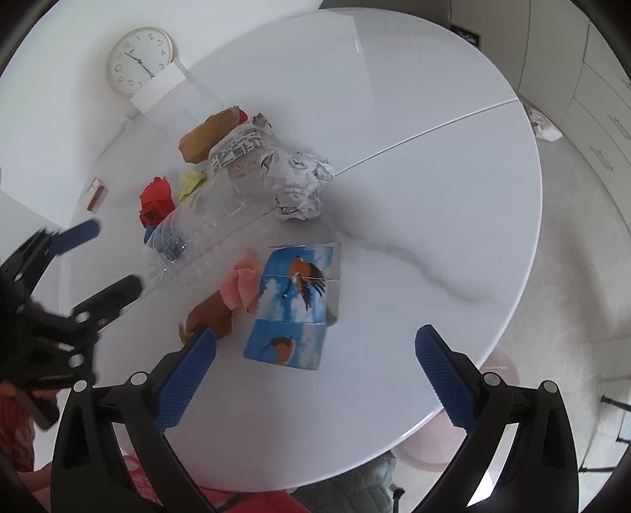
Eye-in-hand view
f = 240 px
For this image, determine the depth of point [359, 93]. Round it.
roughly 25 centimeters
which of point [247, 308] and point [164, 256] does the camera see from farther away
point [164, 256]
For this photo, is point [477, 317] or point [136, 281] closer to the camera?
point [136, 281]
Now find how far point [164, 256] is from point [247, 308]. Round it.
roughly 15 centimeters
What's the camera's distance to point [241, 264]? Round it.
roughly 19 centimeters
